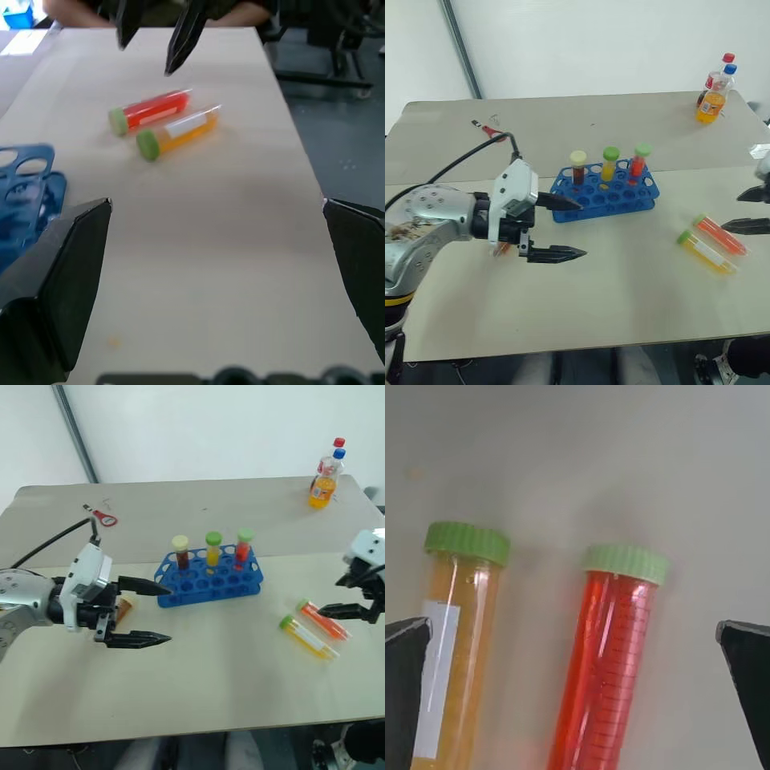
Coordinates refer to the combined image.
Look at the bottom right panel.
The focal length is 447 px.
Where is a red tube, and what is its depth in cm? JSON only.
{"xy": [602, 681], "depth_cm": 18.1}
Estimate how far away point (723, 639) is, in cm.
10.1
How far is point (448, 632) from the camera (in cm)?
17.2
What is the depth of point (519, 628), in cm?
19.9
